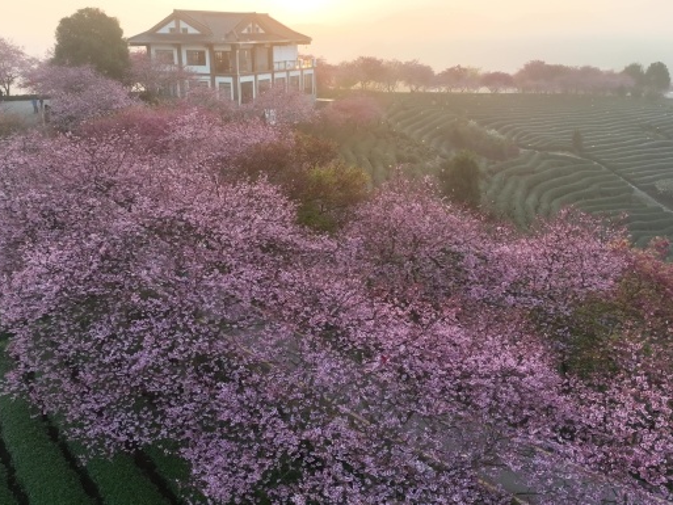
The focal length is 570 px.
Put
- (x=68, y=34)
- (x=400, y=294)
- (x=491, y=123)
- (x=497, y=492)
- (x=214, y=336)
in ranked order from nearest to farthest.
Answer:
1. (x=497, y=492)
2. (x=214, y=336)
3. (x=400, y=294)
4. (x=68, y=34)
5. (x=491, y=123)

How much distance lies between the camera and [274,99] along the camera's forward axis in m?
47.5

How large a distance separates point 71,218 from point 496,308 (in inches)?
627

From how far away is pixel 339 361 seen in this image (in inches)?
631

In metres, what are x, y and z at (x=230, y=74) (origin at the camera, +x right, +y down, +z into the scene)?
(-9.83, -16.49, 52.34)

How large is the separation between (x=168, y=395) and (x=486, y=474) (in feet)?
29.6

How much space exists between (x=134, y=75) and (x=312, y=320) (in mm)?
38267

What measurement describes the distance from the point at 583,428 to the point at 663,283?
36.3 ft

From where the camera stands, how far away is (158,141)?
31736mm

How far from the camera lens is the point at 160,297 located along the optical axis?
57.1ft

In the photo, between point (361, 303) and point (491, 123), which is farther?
point (491, 123)

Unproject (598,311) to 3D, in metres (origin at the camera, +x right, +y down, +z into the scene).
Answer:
(9.91, 2.23, 21.65)

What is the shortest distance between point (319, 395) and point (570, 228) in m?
15.3

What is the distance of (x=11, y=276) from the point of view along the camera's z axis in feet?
66.6

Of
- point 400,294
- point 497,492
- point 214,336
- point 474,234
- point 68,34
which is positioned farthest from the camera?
point 68,34

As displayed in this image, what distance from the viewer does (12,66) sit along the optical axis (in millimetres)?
52510

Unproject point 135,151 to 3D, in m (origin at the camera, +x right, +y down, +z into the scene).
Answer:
(-10.19, -5.12, 28.64)

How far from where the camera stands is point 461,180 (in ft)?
122

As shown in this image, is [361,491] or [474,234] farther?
[474,234]

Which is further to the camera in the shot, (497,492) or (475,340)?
(475,340)

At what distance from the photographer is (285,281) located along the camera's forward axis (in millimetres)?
19223

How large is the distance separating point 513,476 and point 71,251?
14.5 m

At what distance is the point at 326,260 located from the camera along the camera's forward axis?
74.5ft
